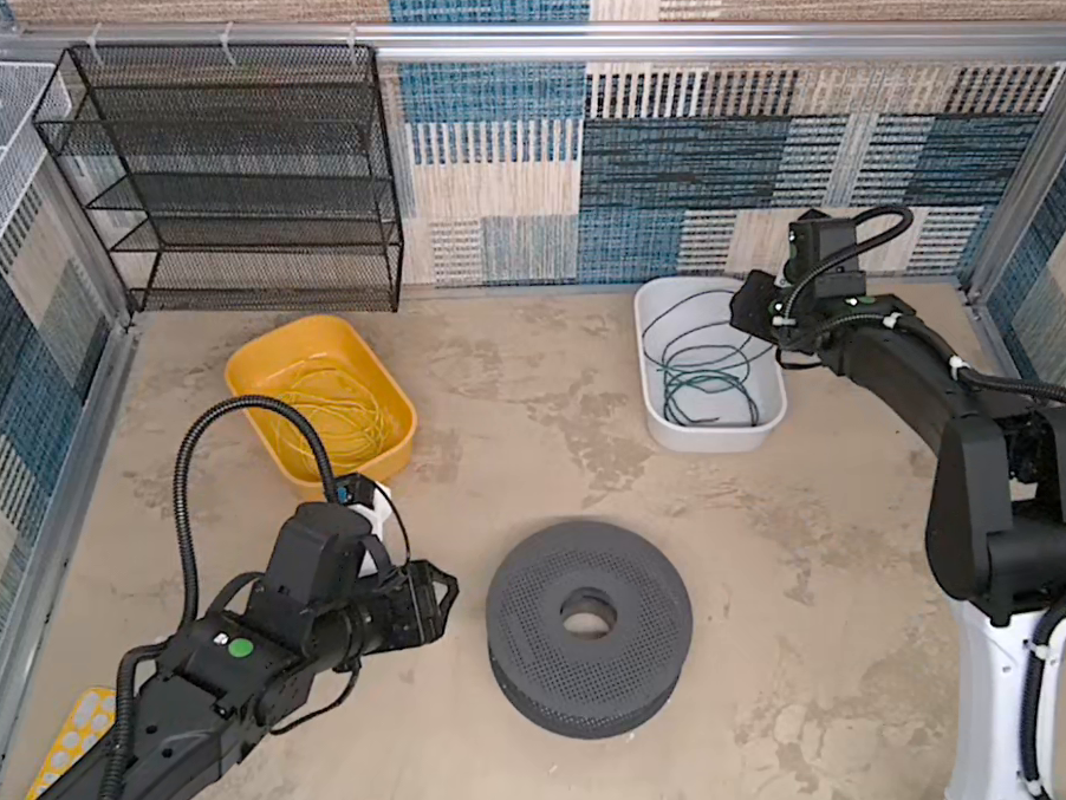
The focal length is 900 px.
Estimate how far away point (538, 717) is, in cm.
86.0
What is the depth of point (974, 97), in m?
1.07
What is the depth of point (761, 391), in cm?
111.4
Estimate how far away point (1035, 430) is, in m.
0.61
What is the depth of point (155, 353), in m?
1.18
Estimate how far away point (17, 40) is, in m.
0.94
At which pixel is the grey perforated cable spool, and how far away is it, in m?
(572, 685), 0.813 m
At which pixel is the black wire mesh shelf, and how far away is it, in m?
(214, 179), 1.126 m
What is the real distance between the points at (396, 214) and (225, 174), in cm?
21.8
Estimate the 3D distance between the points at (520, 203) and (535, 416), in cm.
28.7
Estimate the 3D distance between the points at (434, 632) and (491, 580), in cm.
16.6
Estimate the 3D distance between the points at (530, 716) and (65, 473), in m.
0.66
